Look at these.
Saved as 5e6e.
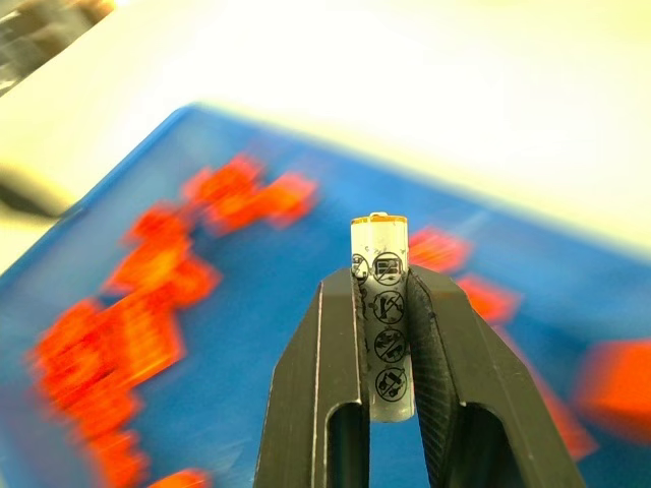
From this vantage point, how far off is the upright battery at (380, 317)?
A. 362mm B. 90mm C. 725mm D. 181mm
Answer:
B.
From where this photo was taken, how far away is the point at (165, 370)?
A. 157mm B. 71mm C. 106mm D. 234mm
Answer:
D.
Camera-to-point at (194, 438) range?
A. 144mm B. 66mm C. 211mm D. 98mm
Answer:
C.
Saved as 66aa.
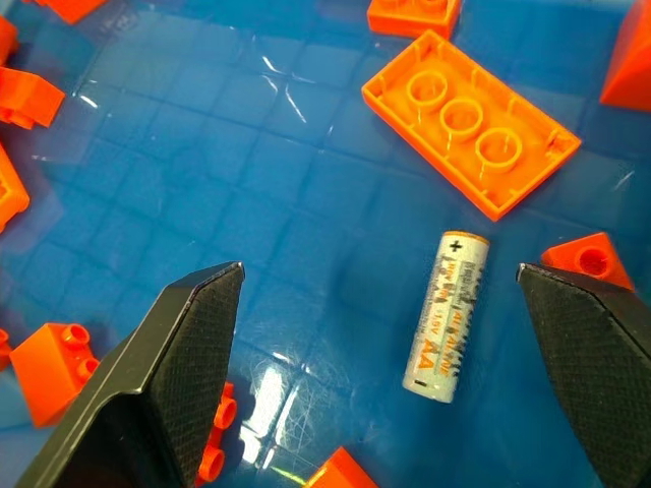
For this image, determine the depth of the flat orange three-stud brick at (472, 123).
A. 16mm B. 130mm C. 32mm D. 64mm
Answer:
B.
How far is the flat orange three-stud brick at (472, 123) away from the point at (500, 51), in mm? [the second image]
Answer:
33mm
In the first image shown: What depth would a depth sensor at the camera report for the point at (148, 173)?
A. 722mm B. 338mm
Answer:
B.
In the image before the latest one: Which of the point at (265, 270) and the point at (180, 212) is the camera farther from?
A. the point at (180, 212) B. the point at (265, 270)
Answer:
A.
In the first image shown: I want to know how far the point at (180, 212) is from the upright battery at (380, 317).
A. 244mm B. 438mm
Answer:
A.
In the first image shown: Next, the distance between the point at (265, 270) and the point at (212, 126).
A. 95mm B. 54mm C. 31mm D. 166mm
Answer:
D.
